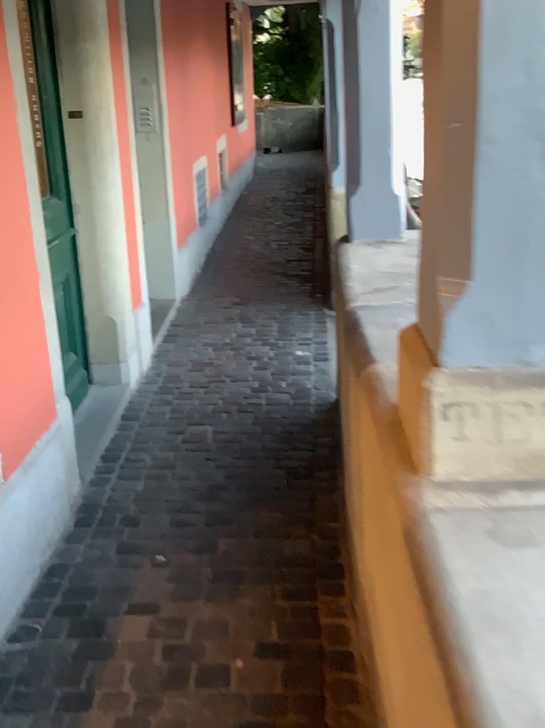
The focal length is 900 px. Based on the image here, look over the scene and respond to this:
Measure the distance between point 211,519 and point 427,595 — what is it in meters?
1.80

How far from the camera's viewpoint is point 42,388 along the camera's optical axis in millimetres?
2855

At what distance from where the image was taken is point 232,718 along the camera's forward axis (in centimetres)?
203

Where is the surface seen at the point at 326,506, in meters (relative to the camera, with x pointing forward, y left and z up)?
(3.05, -0.18, -0.48)

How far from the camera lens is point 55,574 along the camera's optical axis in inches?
104

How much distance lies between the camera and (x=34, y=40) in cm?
369

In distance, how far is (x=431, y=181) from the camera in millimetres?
1450

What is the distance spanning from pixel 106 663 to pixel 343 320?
1.11 m

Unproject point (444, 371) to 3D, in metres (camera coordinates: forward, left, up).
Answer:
(1.49, -0.28, -0.01)

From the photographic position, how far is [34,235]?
285cm

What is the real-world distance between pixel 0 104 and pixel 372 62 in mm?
1598

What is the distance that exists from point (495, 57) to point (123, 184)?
10.6 ft

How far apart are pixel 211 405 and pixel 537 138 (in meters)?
2.77

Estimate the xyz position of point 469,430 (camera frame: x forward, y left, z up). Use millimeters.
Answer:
(1489, -322, -108)

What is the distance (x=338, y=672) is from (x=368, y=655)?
0.50 meters

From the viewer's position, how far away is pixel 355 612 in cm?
181

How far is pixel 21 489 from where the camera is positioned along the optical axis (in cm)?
255

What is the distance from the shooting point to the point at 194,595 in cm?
253
